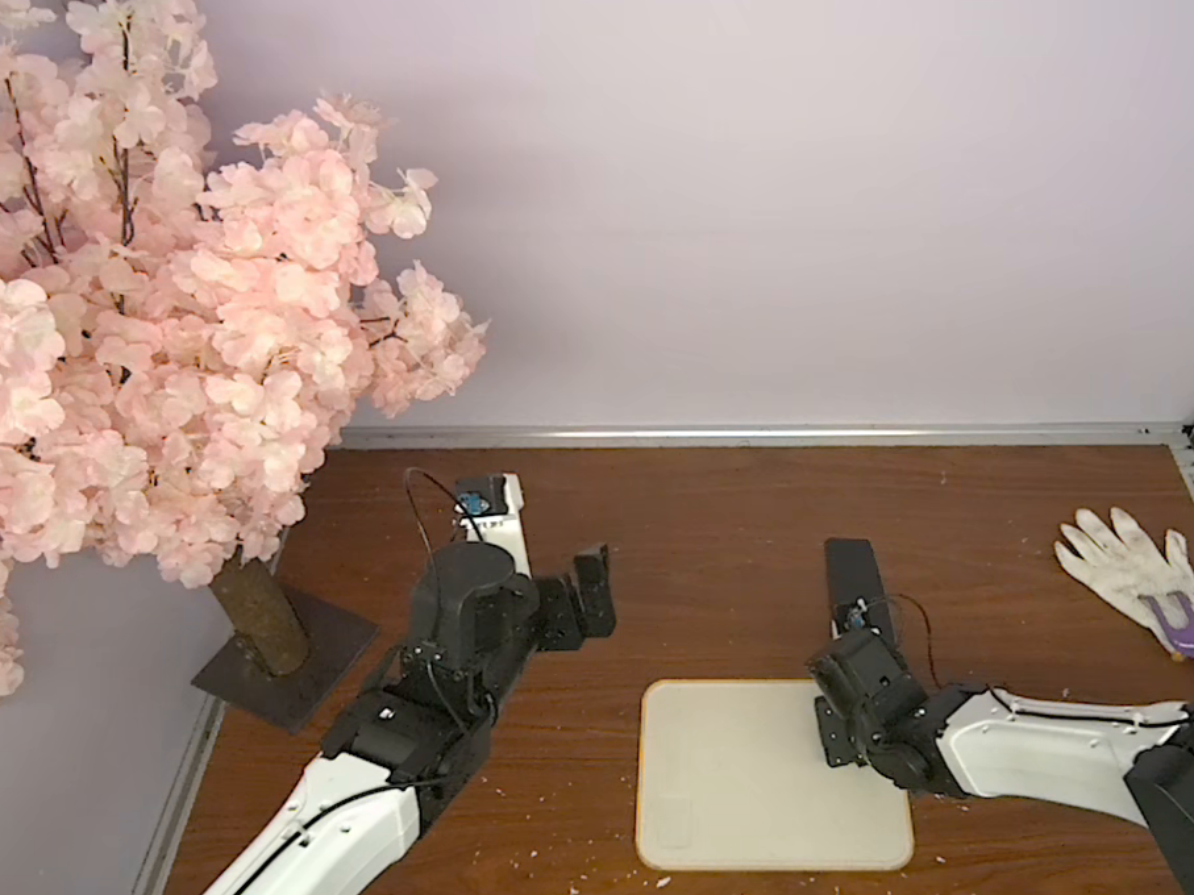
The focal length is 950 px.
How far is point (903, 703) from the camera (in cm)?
75.3
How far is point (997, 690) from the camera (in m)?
0.68
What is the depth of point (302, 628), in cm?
102.3
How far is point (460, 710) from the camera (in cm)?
60.4
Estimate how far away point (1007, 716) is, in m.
0.64
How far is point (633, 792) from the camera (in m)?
0.93
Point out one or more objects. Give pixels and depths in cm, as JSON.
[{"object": "dark metal tree base plate", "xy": [234, 677], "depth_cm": 102.4}, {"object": "pink cherry blossom tree", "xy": [219, 303], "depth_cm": 65.2}, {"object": "white work glove", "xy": [1110, 561], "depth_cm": 110.3}]
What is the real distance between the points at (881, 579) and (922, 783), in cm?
41.8
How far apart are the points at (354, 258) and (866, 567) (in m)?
0.66
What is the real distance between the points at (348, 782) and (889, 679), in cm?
41.1
